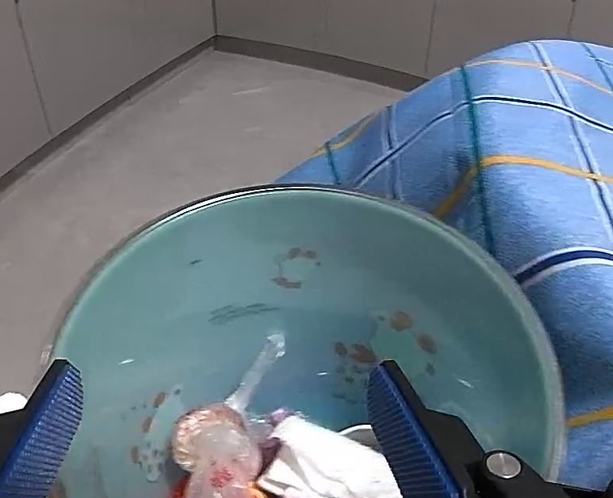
Could you figure out which of the crumpled white tissue and the surface at 437,197 is farther away?
Answer: surface at 437,197
between the surface at 202,47 and the surface at 206,463 which is further from camera
Answer: surface at 202,47
